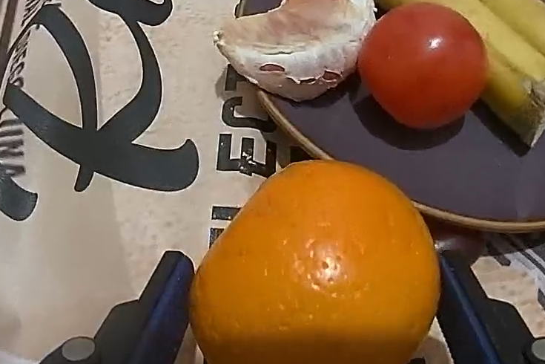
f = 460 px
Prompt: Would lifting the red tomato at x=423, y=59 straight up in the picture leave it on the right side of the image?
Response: Yes

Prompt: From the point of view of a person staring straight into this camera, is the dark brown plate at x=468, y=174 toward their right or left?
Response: Left

